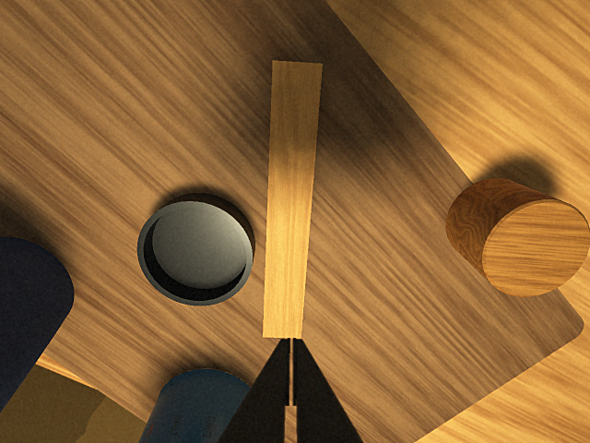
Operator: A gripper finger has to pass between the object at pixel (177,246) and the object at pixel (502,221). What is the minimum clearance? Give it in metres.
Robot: 0.117 m
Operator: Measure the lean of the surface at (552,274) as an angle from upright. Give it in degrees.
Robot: 90°
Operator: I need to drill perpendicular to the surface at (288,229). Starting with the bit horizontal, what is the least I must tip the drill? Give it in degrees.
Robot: 90°
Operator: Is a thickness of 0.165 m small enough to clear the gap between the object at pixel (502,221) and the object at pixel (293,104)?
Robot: No
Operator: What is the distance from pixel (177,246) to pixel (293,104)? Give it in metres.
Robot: 0.108 m
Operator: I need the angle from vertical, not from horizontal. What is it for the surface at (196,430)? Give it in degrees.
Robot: 0°
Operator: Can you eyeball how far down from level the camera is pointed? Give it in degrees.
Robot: 70°
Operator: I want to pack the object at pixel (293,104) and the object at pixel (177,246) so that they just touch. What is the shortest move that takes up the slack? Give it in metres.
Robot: 0.007 m
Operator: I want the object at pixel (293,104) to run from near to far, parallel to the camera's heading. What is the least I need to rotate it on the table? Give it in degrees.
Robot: 5°
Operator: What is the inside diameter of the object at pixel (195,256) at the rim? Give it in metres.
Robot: 0.059 m
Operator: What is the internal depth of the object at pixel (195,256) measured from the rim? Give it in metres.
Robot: 0.014 m
